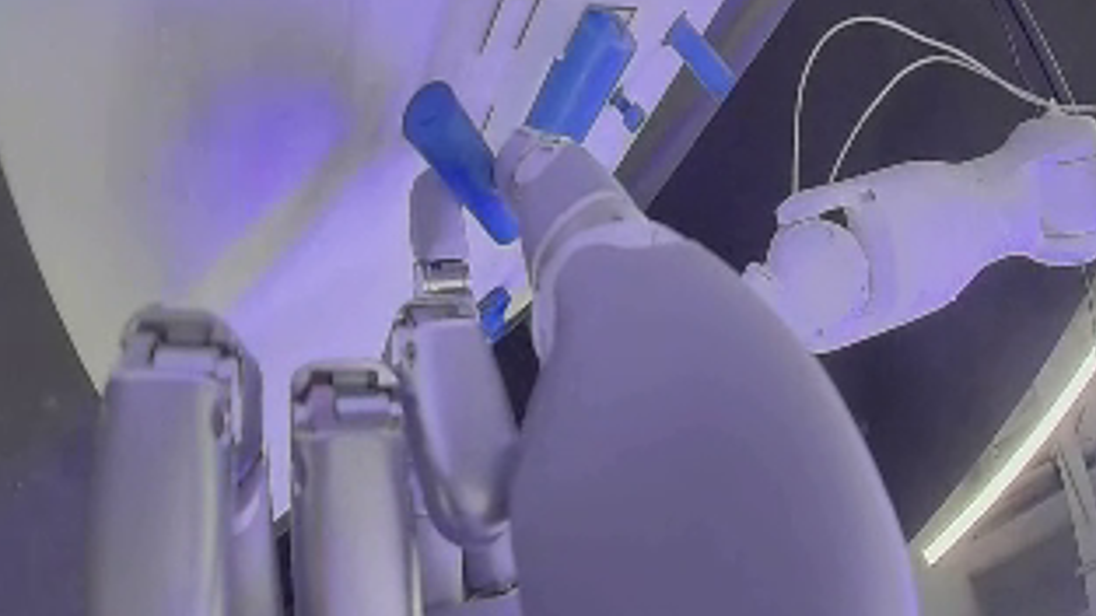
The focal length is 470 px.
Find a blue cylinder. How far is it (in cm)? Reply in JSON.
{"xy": [597, 54], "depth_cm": 15.0}
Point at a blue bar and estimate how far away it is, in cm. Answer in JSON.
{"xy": [709, 68], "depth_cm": 23.9}
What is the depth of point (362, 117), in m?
0.124
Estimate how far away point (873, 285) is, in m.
0.315
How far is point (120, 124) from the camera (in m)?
0.066
